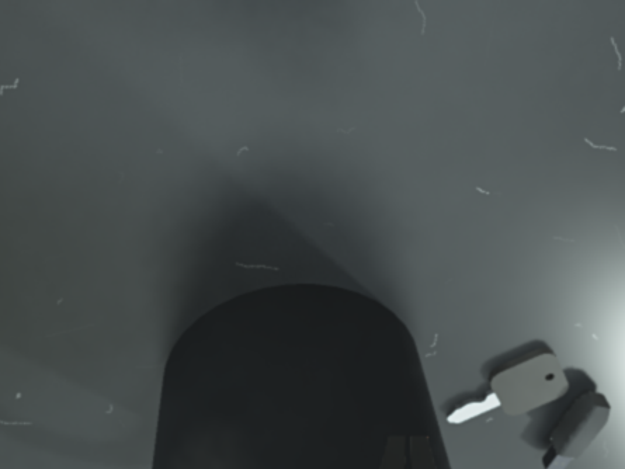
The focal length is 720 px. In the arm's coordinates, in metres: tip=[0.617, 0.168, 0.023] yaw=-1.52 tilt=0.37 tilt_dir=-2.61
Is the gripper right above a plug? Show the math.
Plug: pixel (576, 430)
Spot straight below the gripper: (348, 189)
Gap right in the picture ≈ 0.085 m
Gap up in the picture ≈ -0.116 m
Picture right, in the arm's axes = (cos(yaw), sin(yaw)) = (cos(-1.52), sin(-1.52)) = (0.051, -0.999)
Picture up, in the arm's axes = (-sin(yaw), cos(yaw)) = (0.999, 0.051)
Move = gap right × picture right + gap up × picture up = 0.085 × (0.051, -0.999) + (-0.116) × (0.999, 0.051) = (-0.112, -0.091) m
Target = tip + move = (0.617, 0.168) + (-0.112, -0.091) = (0.505, 0.077) m
Distance to move = √((-0.112)² + (-0.091)²) = 0.144 m
Lined up (within 0.02 m)? 0.144 ≥ 0.02, so no
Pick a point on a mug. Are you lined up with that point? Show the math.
Mug: pixel (291, 402)
Spot straight below the gripper: (348, 189)
Gap right in the picture ≈ -0.023 m
Gap up in the picture ≈ -0.033 m
Picture right, in the arm's axes = (cos(yaw), sin(yaw)) = (cos(-1.52), sin(-1.52)) = (0.051, -0.999)
Picture up, in the arm's axes = (-sin(yaw), cos(yaw)) = (0.999, 0.051)
Move = gap right × picture right + gap up × picture up = -0.023 × (0.051, -0.999) + (-0.033) × (0.999, 0.051) = (-0.034, 0.021) m
Target = tip + move = (0.617, 0.168) + (-0.034, 0.021) = (0.583, 0.189) m
Distance to move = √((-0.034)² + 0.021²) = 0.040 m
Lined up (within 0.02 m)? 0.040 ≥ 0.02, so no
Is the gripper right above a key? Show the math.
Key: pixel (517, 386)
Spot straight below the gripper: (348, 189)
Gap right in the picture ≈ 0.061 m
Gap up in the picture ≈ -0.094 m
Picture right, in the arm's axes = (cos(yaw), sin(yaw)) = (cos(-1.52), sin(-1.52)) = (0.051, -0.999)
Picture up, in the arm's axes = (-sin(yaw), cos(yaw)) = (0.999, 0.051)
Move = gap right × picture right + gap up × picture up = 0.061 × (0.051, -0.999) + (-0.094) × (0.999, 0.051) = (-0.091, -0.066) m
Target = tip + move = (0.617, 0.168) + (-0.091, -0.066) = (0.526, 0.102) m
Distance to move = √((-0.091)² + (-0.066)²) = 0.112 m
Lined up (within 0.02 m)? 0.112 ≥ 0.02, so no
